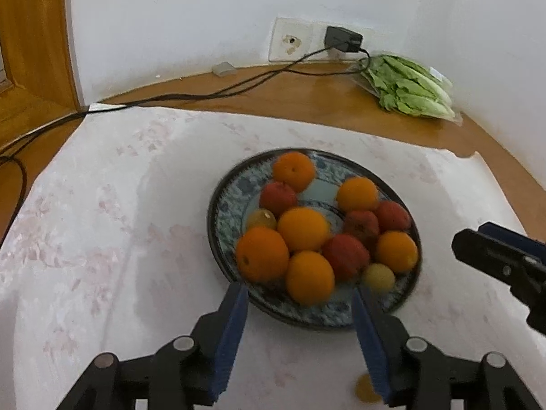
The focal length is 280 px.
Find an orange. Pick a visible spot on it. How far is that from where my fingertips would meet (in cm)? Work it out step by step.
Where the fingertips would meet: pixel (296, 291), depth ~ 13.1 cm
Orange: pixel (262, 252), depth ~ 16.7 cm
Ahead = object depth - fingertip depth = 16.7 - 13.1 = 3.6 cm
Right of the fingertips ~ -2.1 cm
Down from the fingertips ~ -1.4 cm
Total distance = sqrt(ahead**2 + right**2 + down**2) = sqrt(3.6**2 + (-2.1)**2 + (-1.4)**2) = 4.4 cm
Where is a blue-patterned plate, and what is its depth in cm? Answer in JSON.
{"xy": [235, 199], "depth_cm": 22.0}
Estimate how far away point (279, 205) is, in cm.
20.3
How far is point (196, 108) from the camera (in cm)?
32.5
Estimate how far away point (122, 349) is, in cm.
13.6
